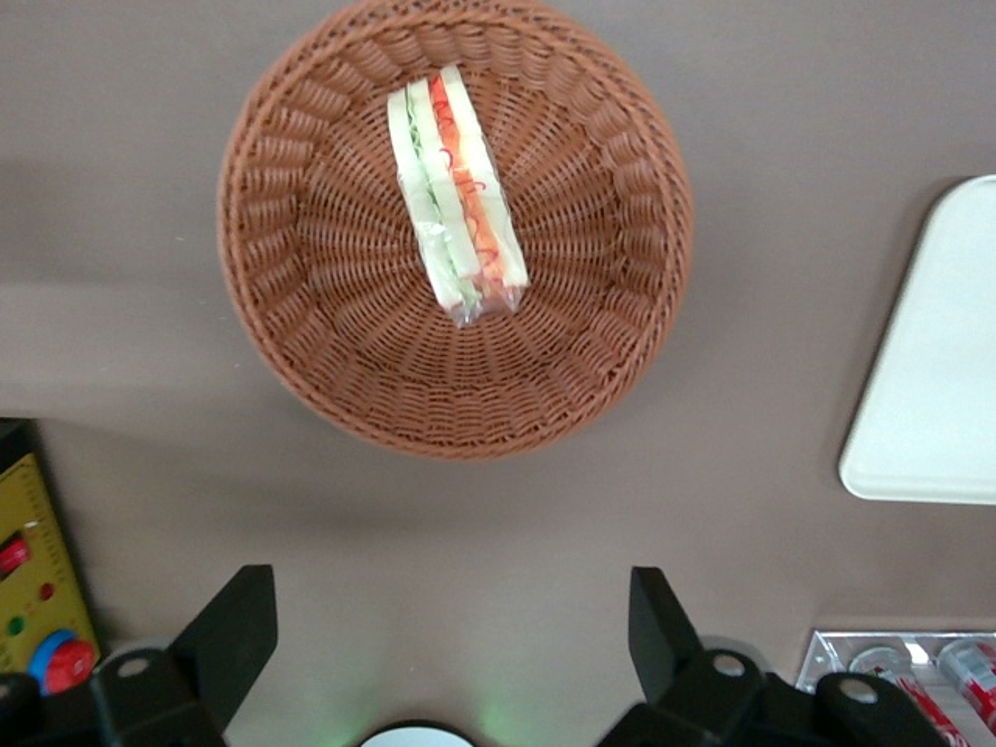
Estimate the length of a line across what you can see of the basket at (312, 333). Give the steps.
True size ≈ 29.0 cm
Edge pixels: (220, 229), (691, 229)
Size in the image = 691 − 220 = 471 px
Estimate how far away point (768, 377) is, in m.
0.478
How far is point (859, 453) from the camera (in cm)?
50.5
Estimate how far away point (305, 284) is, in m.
0.427
